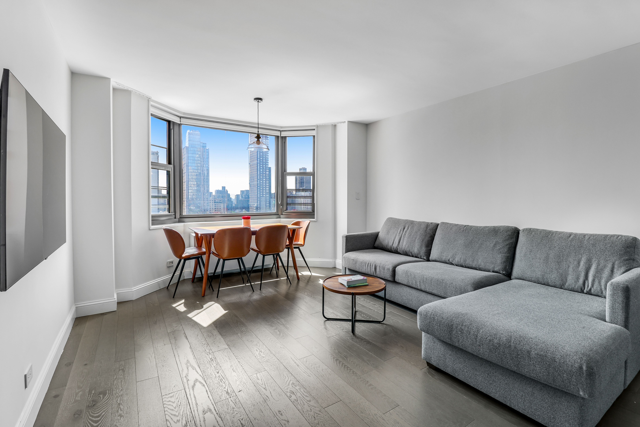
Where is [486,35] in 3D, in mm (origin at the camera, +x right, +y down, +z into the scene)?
(1286, -1380, 2416)

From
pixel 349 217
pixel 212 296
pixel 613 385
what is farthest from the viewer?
pixel 349 217

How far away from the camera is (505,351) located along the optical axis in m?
1.74

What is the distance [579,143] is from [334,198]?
11.0 ft

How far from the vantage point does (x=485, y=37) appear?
246 cm

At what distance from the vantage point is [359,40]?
2.52 m

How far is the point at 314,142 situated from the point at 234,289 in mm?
2887

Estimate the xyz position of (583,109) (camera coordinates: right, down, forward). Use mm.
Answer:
(2385, -939, 2826)

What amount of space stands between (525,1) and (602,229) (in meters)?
2.02

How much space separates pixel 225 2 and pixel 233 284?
11.3 ft

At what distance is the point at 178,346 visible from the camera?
2557mm

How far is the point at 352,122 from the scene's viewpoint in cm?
518

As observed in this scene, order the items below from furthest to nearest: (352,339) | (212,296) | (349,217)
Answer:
(349,217), (212,296), (352,339)

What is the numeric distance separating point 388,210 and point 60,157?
400 centimetres

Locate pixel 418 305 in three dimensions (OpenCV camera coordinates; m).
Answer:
(1.02, 0.95, 3.24)

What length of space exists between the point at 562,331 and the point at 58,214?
3.37 metres

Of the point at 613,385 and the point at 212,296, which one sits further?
the point at 212,296

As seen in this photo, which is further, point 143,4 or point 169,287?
point 169,287

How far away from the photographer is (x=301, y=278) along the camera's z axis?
472 centimetres

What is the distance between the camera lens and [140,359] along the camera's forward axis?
2369 millimetres

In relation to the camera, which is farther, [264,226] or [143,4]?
[264,226]

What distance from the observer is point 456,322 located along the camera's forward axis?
2.00 metres

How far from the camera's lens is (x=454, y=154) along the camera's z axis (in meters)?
3.94
